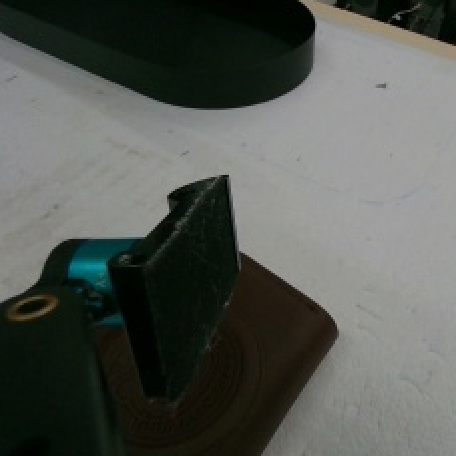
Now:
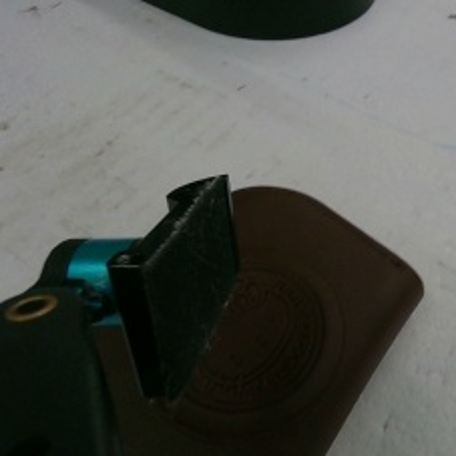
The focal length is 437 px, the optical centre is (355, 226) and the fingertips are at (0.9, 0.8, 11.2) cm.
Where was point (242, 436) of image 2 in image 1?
out of view
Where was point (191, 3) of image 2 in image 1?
[141, 77]
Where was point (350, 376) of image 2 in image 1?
[266, 409]
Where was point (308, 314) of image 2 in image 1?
[230, 355]
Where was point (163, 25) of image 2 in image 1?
[114, 96]
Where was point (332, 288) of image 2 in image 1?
[253, 331]
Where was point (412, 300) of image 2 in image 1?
[328, 341]
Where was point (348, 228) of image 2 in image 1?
[270, 277]
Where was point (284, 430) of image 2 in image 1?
out of view
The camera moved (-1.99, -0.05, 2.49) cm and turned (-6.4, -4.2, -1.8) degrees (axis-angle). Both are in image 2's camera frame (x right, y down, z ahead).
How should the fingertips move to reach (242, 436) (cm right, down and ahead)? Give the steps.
Match in image 1: out of view, so can't triangulate
Depth ≈ 12.1 cm
Right of the camera = (x - centre x) × depth / focal length = (242 - 355) × 12.1 / 437 = -3.1 cm
Down from the camera = (y - centre y) × depth / focal length = (436 - 226) × 12.1 / 437 = 5.8 cm
From the fingertips = (right, down, depth) - fingertips = (-3.1, 5.8, 12.1) - (0.9, 0.8, 11.2) = (-4.0, 5.0, 0.9) cm
Between the fingers? no
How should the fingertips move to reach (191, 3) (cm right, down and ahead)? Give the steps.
Match in image 1: (141, 77)
Lens distortion: small, but the point shifts too little to triangulate reliably
Depth ≈ 26.5 cm
Right of the camera ≈ -10.0 cm
Down from the camera ≈ -13.7 cm
From the fingertips = (right, down, depth) - fingertips = (-10.0, -13.7, 26.5) - (0.9, 0.8, 11.2) = (-10.9, -14.5, 15.3) cm
Between the fingers? no
